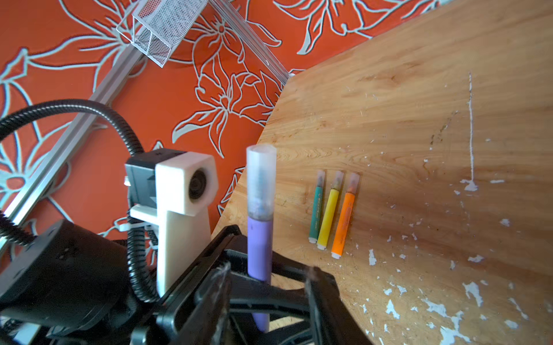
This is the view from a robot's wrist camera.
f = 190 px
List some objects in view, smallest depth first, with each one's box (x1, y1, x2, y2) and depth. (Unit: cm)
1. orange marker: [332, 173, 360, 259], 29.4 cm
2. yellow marker: [317, 171, 344, 250], 31.5 cm
3. green marker: [309, 170, 325, 243], 33.4 cm
4. white mesh basket: [117, 0, 208, 67], 44.0 cm

